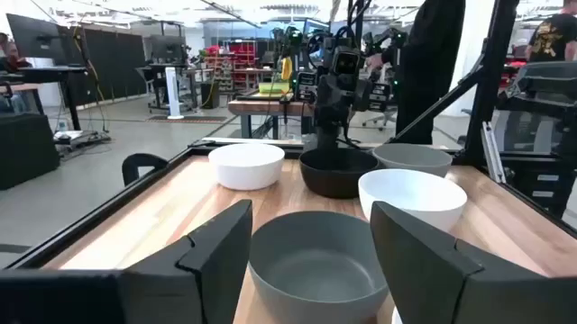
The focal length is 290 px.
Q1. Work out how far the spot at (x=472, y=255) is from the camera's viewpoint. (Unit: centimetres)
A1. 6.7

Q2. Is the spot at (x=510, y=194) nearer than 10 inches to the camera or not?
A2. Nope

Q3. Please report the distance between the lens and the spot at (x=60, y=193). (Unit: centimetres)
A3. 248.3

